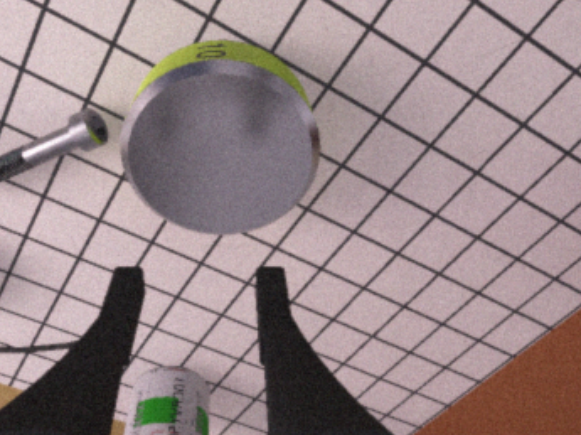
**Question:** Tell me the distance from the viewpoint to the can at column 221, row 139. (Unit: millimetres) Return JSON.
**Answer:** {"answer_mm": 187}

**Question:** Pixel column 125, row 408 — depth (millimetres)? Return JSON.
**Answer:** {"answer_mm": 349}

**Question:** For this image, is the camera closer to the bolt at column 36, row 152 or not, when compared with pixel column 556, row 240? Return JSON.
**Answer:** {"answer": true}

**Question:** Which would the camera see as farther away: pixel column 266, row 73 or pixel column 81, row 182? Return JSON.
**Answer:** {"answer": "pixel column 81, row 182"}

